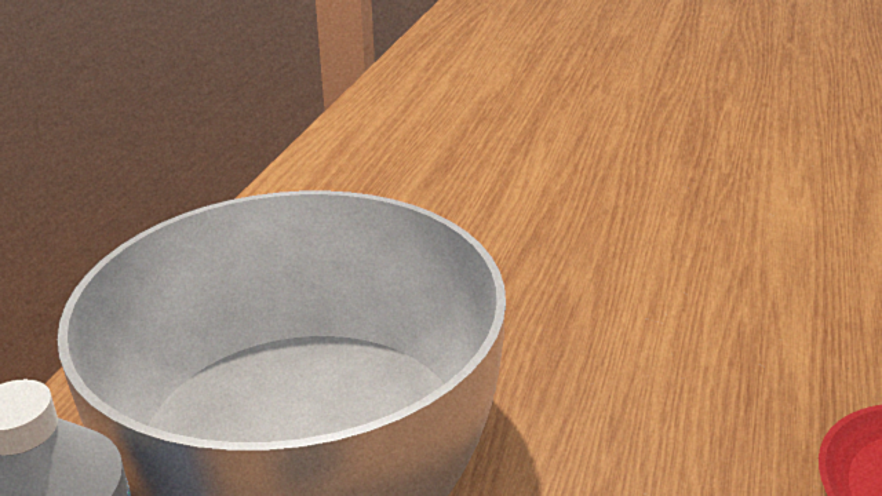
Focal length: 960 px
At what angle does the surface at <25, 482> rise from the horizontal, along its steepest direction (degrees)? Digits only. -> 52
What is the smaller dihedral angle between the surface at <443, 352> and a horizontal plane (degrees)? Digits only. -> 71
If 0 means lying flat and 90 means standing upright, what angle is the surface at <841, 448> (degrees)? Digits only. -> 32
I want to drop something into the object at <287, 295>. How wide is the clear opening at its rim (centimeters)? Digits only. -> 22.3
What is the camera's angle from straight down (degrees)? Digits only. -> 58
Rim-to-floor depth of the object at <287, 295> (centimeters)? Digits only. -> 9.8
